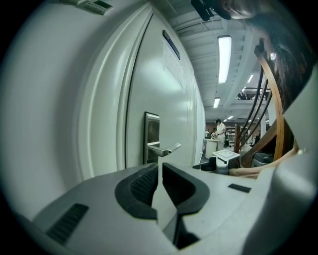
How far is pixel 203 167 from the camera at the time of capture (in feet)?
0.576

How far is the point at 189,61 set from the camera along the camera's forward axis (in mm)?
854

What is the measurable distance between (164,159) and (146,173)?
0.923 ft

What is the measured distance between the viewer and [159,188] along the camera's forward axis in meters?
0.303

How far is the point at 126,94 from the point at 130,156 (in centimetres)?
16.6

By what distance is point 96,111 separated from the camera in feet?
0.358

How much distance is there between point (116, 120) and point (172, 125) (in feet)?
0.980

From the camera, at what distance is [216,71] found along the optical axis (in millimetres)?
1348

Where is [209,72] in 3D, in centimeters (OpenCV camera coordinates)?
(128.6, -138.9, 144.6)

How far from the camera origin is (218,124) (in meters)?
2.501

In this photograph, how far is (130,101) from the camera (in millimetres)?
191

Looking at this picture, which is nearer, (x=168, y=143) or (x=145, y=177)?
(x=145, y=177)

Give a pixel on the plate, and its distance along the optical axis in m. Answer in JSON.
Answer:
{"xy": [151, 134], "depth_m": 0.247}

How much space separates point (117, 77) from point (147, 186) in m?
0.216

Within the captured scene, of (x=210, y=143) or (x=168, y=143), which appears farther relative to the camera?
(x=210, y=143)

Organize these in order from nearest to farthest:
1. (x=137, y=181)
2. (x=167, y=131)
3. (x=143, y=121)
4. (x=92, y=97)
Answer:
(x=137, y=181), (x=92, y=97), (x=143, y=121), (x=167, y=131)

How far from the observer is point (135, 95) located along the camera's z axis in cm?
20.2

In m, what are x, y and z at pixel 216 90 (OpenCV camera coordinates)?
(2.070, -1.302, 2.161)
